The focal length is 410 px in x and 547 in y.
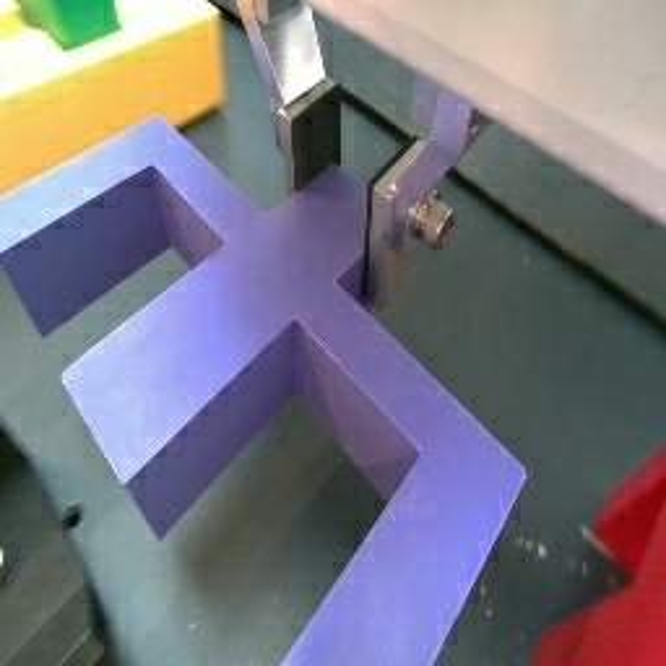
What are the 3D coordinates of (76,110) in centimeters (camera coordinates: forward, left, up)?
(23.9, 14.8, 9.9)

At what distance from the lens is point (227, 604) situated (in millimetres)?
153

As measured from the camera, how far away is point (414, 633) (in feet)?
0.267

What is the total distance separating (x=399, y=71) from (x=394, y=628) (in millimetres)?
297

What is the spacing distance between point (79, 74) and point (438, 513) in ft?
0.853

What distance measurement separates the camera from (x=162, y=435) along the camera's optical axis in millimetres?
98

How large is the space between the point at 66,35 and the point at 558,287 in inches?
12.21

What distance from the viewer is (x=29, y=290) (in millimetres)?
132

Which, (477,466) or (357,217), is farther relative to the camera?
(357,217)

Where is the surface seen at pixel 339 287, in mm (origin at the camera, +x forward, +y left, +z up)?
(123, -4, 10)

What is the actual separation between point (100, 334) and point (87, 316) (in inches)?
0.53

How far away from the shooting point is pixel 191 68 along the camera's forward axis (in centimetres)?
28.2

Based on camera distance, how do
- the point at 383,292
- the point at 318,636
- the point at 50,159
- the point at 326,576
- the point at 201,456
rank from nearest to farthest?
the point at 318,636
the point at 201,456
the point at 383,292
the point at 326,576
the point at 50,159

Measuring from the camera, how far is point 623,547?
0.165 m

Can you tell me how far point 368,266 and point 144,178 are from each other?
0.084 m

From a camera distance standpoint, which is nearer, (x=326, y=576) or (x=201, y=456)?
(x=201, y=456)

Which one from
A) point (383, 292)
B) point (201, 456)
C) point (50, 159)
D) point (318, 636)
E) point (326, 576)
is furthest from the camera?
point (50, 159)

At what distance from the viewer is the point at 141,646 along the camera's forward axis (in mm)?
145

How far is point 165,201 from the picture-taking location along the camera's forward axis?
151mm

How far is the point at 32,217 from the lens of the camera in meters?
0.128

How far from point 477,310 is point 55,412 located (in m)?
0.220

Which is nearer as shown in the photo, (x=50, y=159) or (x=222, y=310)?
(x=222, y=310)

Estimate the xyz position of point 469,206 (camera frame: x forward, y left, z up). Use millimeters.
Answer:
(279, -99, 65)
